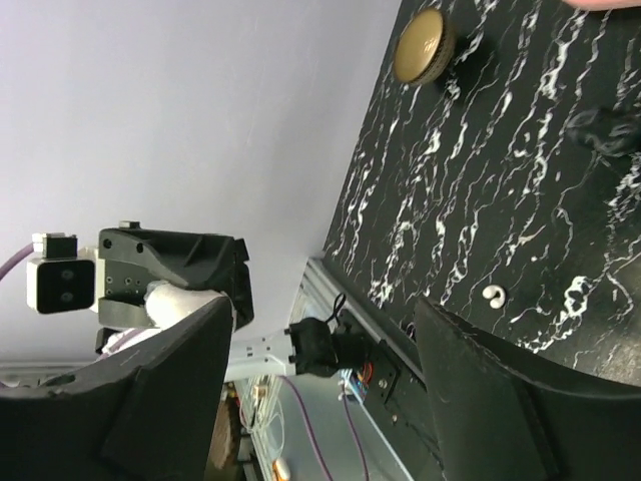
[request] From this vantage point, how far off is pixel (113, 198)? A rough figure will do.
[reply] 29 in
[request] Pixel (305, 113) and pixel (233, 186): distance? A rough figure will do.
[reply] 8 in
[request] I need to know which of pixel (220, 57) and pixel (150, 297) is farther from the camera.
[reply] pixel (220, 57)
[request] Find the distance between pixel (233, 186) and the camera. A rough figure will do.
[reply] 32 in
